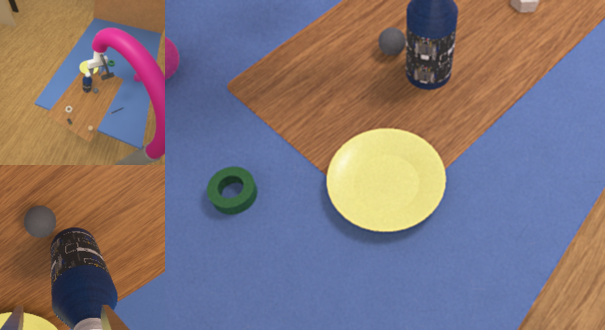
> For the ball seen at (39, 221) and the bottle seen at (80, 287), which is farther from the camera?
the ball
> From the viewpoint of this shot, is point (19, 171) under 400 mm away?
yes
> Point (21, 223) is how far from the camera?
304 mm
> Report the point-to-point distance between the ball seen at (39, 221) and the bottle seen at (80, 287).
100 mm
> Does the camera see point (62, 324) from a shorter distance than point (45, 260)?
no
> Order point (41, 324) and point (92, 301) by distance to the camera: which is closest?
point (92, 301)
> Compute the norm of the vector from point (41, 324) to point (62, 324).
40 mm
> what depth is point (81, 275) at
212 mm
